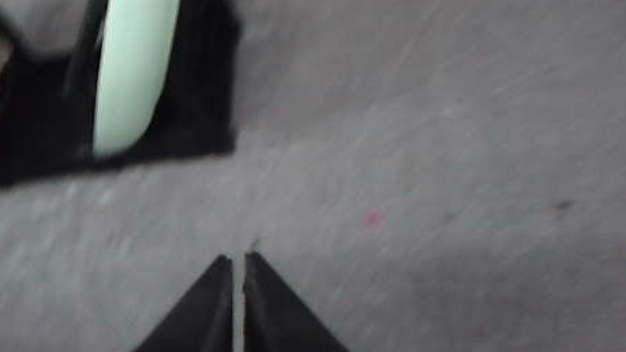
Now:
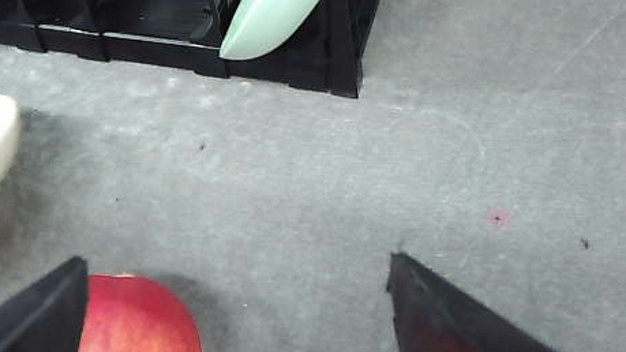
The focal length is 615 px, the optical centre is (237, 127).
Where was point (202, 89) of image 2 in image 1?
[101, 185]
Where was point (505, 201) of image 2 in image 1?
[375, 203]
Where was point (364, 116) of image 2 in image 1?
[244, 167]
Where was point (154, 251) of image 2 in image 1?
[88, 348]
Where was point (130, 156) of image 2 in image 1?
[47, 268]
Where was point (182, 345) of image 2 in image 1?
out of view
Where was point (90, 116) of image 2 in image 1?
[4, 242]
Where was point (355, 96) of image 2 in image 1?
[233, 152]
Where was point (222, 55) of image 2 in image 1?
[98, 154]
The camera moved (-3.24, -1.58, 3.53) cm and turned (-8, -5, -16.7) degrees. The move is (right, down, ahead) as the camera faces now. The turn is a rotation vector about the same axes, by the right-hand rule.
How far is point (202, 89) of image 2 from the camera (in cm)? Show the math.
In image 1: (101, 185)
Lens distortion: small
Corrected for the turn = (101, 185) rotated by (8, 5, 16.7) degrees = (157, 67)
Parallax in x = 157 - 202 = -45 px
Pixels from centre = 157 - 237 = -80 px
Depth = (focal length × move right - pixels from centre × move ahead) / parallax = (615 × (-3.24) - (-80) × 3.53) / (-45) = (-1992.6 - (-282.4)) / (-45) = -1710.2 / (-45) = 38.0 cm
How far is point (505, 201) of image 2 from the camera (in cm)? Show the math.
In image 1: (375, 203)
Lens distortion: small
Corrected for the turn = (375, 203) rotated by (8, 5, 16.7) degrees = (414, 163)
Parallax in x = 414 - 505 = -91 px
Pixels from centre = 414 - 237 = 177 px
Depth = (focal length × move right - pixels from centre × move ahead) / parallax = (615 × (-3.24) - 177 × 3.53) / (-91) = (-1992.6 - 624.81) / (-91) = -2617.41 / (-91) = 28.8 cm
